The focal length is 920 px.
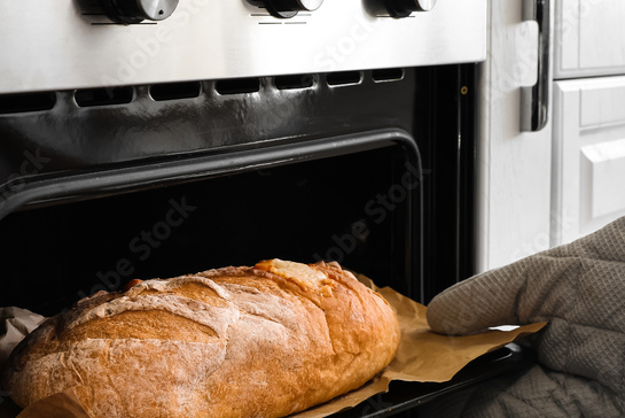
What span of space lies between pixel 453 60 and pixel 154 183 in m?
0.43

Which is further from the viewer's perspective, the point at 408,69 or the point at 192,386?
the point at 408,69

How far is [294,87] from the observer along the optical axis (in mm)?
907

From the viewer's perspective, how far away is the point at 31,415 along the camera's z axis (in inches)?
27.4

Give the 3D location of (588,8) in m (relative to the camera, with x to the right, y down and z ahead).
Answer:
(0.37, -0.27, 1.29)

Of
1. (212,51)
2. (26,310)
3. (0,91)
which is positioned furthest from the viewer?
(26,310)

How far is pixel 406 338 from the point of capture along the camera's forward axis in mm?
1015

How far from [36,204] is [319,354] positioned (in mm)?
294

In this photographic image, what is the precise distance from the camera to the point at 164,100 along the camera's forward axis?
787 millimetres

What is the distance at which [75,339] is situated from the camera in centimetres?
76

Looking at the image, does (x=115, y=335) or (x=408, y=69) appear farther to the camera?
(x=408, y=69)

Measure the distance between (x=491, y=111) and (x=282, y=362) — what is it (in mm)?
468

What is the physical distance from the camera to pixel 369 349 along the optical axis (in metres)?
0.90

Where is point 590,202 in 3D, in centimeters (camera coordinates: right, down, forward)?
(39, -1, 133)

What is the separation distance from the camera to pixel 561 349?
993mm

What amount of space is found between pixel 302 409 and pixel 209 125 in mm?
271

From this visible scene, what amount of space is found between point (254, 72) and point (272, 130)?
7 centimetres

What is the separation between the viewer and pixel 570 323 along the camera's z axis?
3.22 ft

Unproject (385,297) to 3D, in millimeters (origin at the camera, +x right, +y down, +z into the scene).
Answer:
(84, 102, 1066)

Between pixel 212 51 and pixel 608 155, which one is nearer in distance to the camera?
pixel 212 51

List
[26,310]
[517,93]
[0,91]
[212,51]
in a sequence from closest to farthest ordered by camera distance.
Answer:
[0,91]
[212,51]
[26,310]
[517,93]

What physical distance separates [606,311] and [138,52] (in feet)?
1.77

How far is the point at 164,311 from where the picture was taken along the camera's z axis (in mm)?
785
